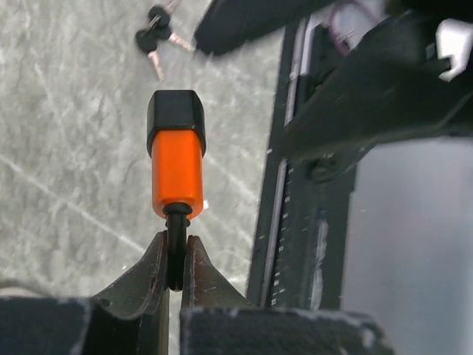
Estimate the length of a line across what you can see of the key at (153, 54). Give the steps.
Physical span ≈ 5.0 cm
Edge pixels: (141, 29), (163, 75)
Apparent span = √((163 − 141)² + (75 − 29)²) = 51 px
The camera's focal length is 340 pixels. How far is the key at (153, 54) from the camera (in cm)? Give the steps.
Depth = focal length × physical span ÷ apparent span = 340 × 5.0 ÷ 51 = 33.3 cm
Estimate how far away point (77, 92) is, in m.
0.31
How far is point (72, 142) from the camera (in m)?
0.31
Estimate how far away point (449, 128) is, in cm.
15.3
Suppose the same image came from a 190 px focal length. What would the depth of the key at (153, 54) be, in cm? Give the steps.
Depth = focal length × physical span ÷ apparent span = 190 × 5.0 ÷ 51 = 18.6 cm
